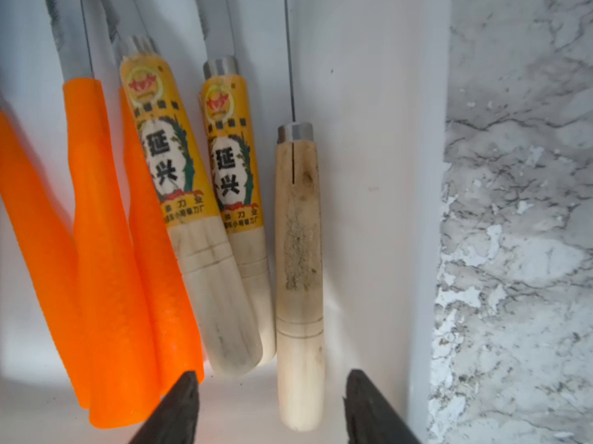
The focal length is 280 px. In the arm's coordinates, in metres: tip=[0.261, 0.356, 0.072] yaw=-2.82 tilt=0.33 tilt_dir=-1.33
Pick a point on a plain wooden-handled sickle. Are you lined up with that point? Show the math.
Plain wooden-handled sickle: at (297, 264)
Where the gripper would land: (265, 354)
Offset right in the image ≈ 0.015 m
Offset up in the image ≈ 0.034 m
Image right, in the arm's axes = (cos(yaw), sin(yaw)) = (cos(-2.82), sin(-2.82)) = (-0.949, -0.316)
Image up, in the arm's axes = (-sin(yaw), cos(yaw)) = (0.316, -0.949)
Move = offset right · image right + offset up · image up = 0.015 · (-0.949, -0.316) + 0.034 · (0.316, -0.949) = (-0.003, -0.037) m
Goal = tip + move = (0.261, 0.356) + (-0.003, -0.037) = (0.258, 0.319) m
Length of the move = √((-0.003)² + (-0.037)²) = 0.037 m
Lined up (within 0.02 m)? 0.037 ≥ 0.02, so no
